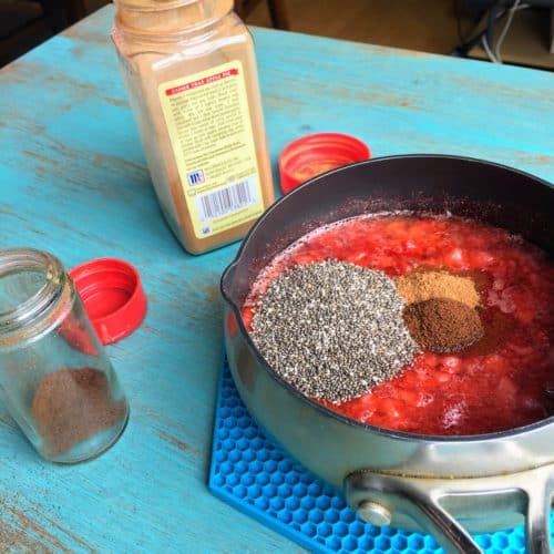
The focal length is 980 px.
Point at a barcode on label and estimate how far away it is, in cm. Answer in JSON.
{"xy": [227, 199], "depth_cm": 55.9}
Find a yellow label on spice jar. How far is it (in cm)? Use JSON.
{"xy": [214, 146], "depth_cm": 53.6}
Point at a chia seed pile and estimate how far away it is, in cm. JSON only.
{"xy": [334, 329], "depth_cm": 49.5}
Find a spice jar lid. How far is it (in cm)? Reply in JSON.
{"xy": [318, 156], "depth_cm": 63.2}
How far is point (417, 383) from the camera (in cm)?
47.5
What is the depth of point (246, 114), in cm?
53.5
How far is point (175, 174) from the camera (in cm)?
53.8
